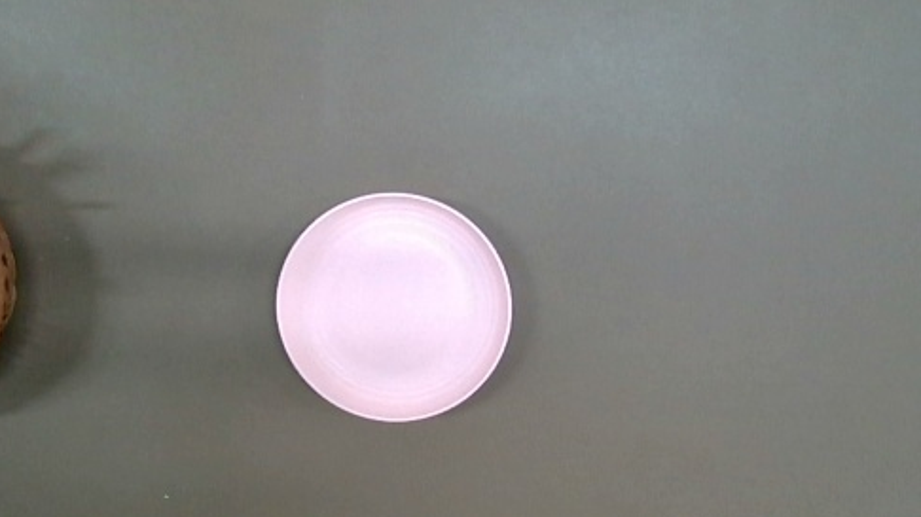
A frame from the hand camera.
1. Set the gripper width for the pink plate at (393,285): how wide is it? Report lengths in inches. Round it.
8 inches.
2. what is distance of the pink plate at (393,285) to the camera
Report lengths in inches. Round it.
25 inches.
